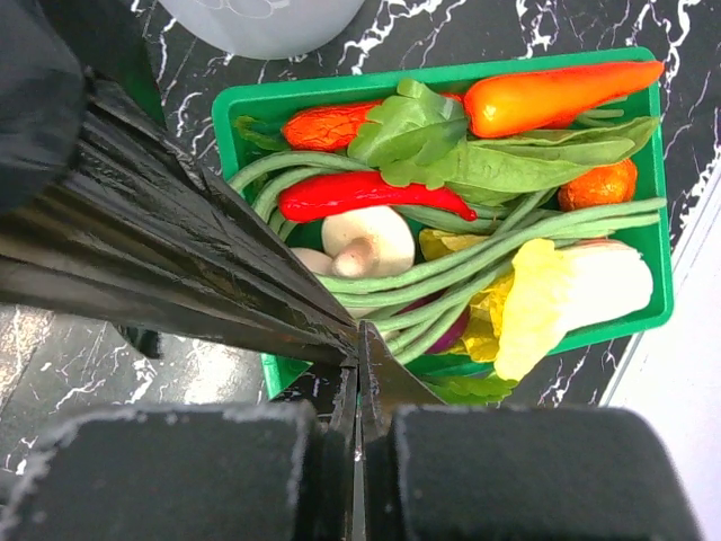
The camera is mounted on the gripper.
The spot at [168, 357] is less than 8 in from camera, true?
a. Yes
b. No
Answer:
b.
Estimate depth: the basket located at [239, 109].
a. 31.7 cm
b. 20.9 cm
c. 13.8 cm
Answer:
a.
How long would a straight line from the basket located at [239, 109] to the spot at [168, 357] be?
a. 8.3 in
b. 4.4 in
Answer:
a.
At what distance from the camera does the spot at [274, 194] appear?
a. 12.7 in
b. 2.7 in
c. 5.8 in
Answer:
a.
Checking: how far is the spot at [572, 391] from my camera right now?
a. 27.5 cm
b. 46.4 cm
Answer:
b.
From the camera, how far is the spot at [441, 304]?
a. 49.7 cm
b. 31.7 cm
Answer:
b.
